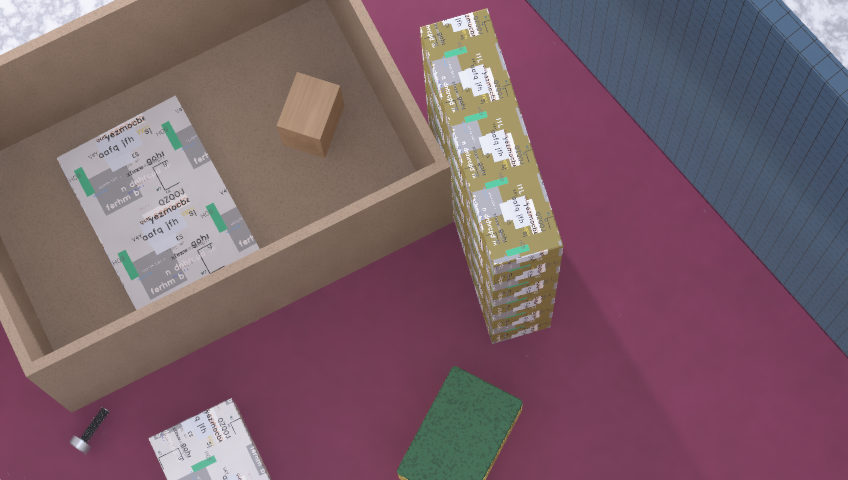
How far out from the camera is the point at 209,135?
67.53 inches

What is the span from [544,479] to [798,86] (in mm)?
407

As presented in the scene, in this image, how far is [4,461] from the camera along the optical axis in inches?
64.82

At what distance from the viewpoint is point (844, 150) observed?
149.7 cm

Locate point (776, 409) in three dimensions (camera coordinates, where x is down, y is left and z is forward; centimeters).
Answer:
(14.8, -30.8, 163.7)

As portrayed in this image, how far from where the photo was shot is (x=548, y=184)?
5.565 feet

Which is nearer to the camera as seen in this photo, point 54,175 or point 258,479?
point 258,479

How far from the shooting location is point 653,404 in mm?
1642

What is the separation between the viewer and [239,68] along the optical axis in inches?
68.15

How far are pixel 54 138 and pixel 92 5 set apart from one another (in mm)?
922

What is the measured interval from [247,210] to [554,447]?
1.146 ft

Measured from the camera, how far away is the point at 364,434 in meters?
1.643

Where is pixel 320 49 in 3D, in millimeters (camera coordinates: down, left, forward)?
(-176, 96, 1733)

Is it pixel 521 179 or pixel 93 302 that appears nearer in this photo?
pixel 521 179

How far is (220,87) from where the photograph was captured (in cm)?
172.7

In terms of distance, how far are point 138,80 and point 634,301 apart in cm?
49.6

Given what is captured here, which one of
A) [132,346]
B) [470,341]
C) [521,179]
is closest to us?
[521,179]
